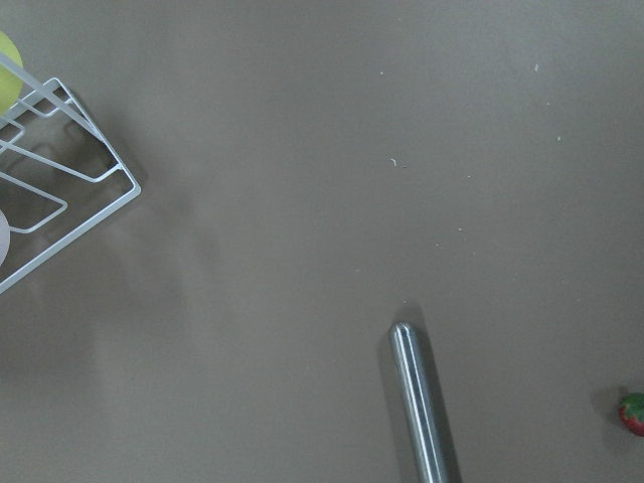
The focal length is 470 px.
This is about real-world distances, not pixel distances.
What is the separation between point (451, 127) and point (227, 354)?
28.7cm

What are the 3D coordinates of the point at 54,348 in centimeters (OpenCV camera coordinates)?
(-23.0, 9.0, 40.2)

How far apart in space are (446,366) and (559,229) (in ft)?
0.525

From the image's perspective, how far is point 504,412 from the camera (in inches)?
15.62

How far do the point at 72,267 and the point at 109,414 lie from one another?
13.1 centimetres

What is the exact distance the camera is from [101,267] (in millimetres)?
412

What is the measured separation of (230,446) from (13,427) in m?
0.184

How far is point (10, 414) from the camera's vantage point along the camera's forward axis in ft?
1.291

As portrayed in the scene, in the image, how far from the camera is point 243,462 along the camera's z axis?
1.277 ft

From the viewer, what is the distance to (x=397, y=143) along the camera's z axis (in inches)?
16.95

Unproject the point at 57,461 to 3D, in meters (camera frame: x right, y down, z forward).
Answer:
(-0.221, 0.181, 0.388)

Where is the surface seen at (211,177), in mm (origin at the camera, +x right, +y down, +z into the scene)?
(-100, -60, 424)

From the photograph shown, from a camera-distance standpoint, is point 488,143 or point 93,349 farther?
point 488,143

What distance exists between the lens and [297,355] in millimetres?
402

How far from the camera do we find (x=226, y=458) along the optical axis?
1.278ft

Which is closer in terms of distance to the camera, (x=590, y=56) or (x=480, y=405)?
(x=480, y=405)

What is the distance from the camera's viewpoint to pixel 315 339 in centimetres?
40.4

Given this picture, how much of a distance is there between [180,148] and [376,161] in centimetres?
18.0

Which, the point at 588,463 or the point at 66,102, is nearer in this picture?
the point at 588,463

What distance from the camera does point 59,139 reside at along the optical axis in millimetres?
427

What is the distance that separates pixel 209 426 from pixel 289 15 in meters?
0.381
